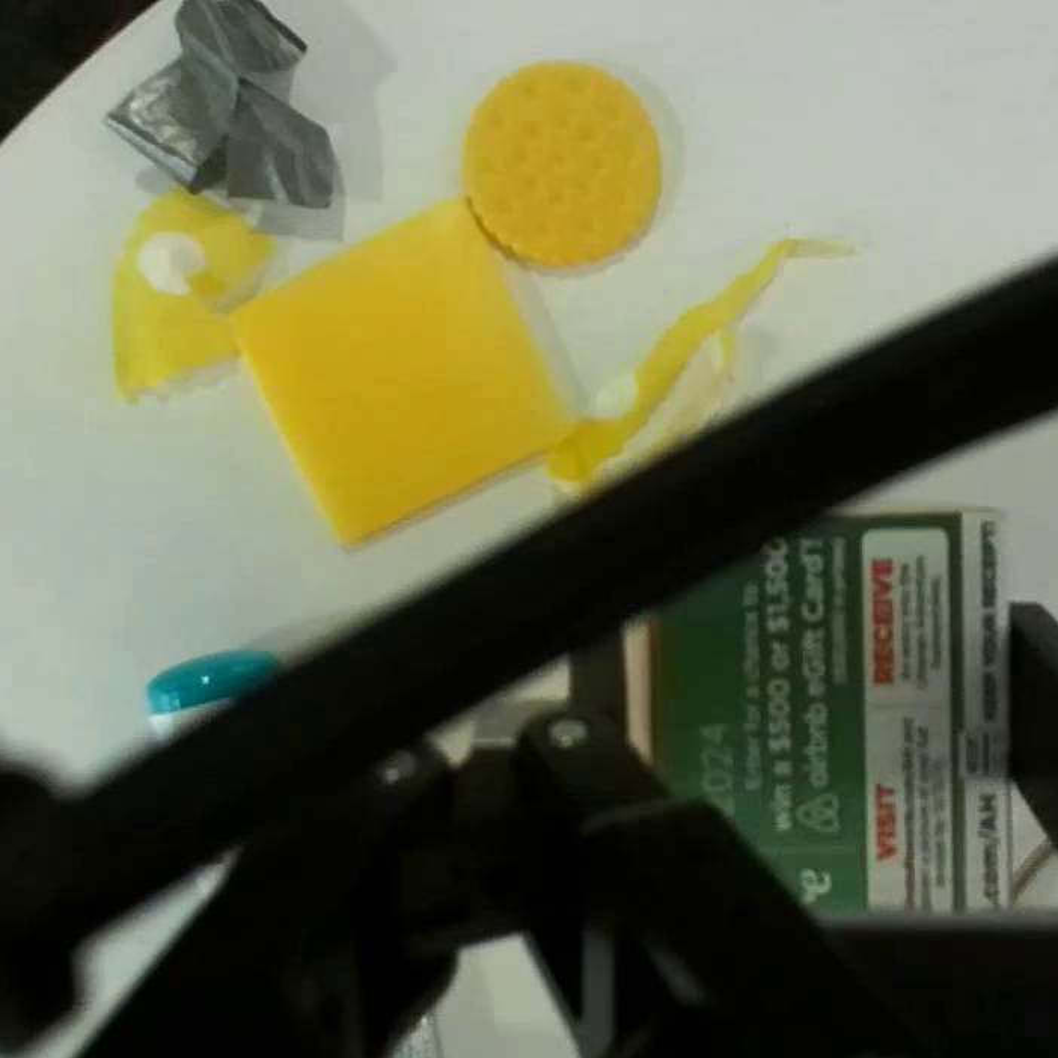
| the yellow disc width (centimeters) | 4.7 |
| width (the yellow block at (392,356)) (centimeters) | 6.4 |
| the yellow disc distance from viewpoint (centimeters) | 26.4 |
